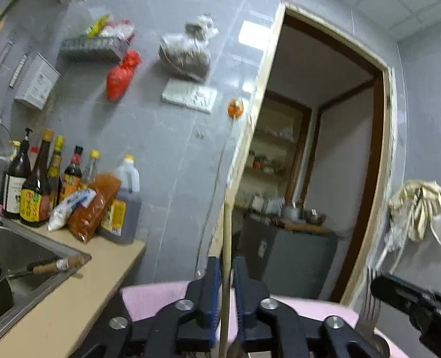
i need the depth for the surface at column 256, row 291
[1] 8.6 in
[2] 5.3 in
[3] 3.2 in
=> 3
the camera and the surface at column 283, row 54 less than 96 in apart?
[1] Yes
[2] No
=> 1
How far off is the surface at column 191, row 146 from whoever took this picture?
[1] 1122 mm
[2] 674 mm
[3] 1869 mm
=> 2
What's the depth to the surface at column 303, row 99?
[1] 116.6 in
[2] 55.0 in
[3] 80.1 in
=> 3
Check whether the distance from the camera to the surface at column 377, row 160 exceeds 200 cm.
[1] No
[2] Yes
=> 1
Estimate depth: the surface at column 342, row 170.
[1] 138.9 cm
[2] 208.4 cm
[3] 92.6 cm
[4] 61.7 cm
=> 1
